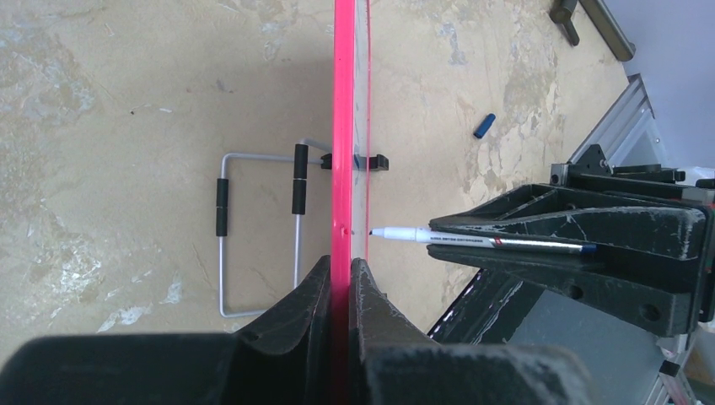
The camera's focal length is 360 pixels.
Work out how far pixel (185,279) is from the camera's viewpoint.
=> 32.1 centimeters from the camera.
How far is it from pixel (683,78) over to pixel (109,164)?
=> ~85.7 centimeters
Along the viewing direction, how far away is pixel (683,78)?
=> Looks like 62.6 centimeters.
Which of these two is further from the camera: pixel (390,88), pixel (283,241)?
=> It would be pixel (390,88).
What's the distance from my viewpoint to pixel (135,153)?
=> About 30.0 centimeters from the camera.
